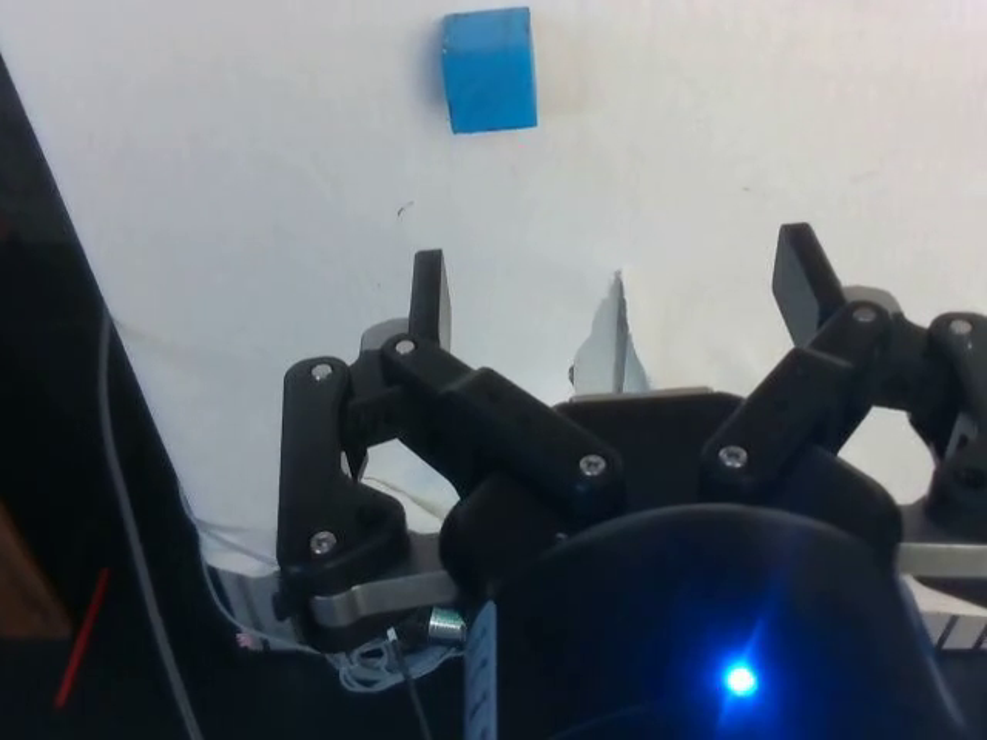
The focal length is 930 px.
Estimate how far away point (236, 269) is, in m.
0.670
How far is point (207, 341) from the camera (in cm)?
72.0
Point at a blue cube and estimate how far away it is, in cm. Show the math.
Position in the image: (488, 54)
Opposite edges: (443, 74), (532, 67)
Span in the image = √((532 - 443)² + (74 - 67)²) = 89 px
Physical span ≈ 4.8 cm
Depth = focal length × physical span / span in the image = 930 × 4.8 / 89 = 50.2 cm
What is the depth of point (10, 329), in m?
1.480
